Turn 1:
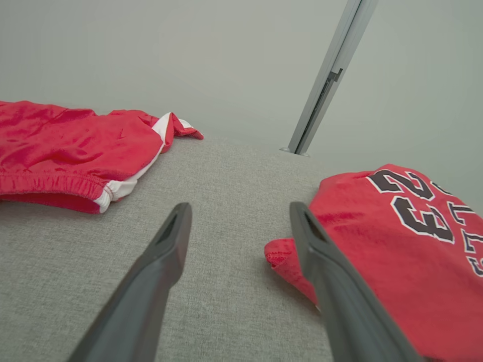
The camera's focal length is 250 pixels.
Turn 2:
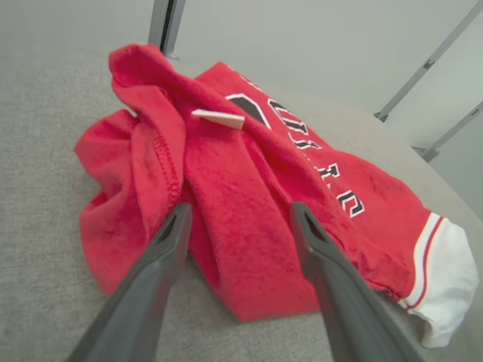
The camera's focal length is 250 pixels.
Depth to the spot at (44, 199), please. Roughly 141 millimeters.
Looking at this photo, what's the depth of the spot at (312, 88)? I'd say 920 millimeters.
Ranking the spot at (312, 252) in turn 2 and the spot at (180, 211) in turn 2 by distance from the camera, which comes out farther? The spot at (180, 211) in turn 2 is further.
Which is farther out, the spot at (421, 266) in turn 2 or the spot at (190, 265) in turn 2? The spot at (421, 266) in turn 2, it's more distant.
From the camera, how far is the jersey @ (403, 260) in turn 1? Estimated at 196 millimeters.
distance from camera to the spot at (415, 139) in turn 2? Approximately 1443 millimeters.
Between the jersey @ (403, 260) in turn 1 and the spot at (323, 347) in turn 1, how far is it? Estimated: 98 millimeters.
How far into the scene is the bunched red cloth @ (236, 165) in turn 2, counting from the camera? Looks like 132 millimeters.
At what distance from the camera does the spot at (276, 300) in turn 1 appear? Roughly 189 millimeters from the viewpoint.
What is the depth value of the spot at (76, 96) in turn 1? Its depth is about 755 millimeters.
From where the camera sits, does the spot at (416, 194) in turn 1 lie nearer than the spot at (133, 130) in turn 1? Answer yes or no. yes
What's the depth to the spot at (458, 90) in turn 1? Depth: 710 millimeters.
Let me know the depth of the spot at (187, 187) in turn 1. I'd estimate 279 millimeters.
